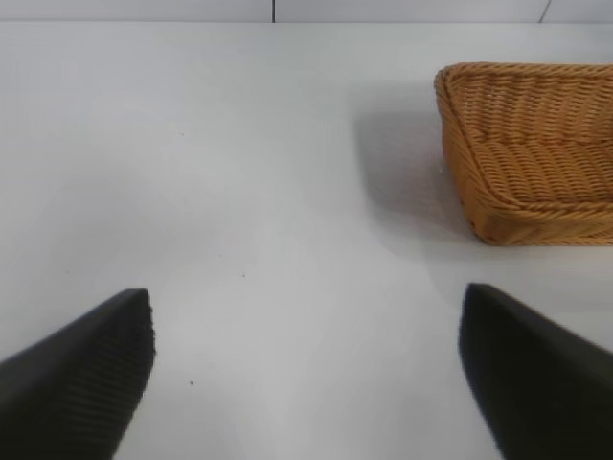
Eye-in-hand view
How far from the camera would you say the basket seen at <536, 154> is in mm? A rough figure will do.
520
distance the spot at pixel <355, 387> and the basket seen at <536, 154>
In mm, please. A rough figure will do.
321
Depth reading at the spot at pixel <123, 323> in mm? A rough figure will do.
105
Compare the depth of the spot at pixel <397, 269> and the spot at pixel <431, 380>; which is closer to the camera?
spot at pixel <431, 380>
